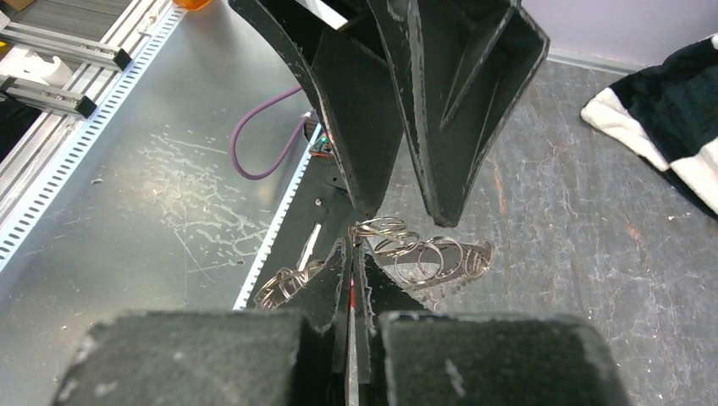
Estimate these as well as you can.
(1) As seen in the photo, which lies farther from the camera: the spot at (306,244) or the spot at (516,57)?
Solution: That's the spot at (306,244).
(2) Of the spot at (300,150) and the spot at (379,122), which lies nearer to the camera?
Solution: That would be the spot at (379,122).
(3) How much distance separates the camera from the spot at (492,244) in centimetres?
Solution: It's about 48.2 cm away.
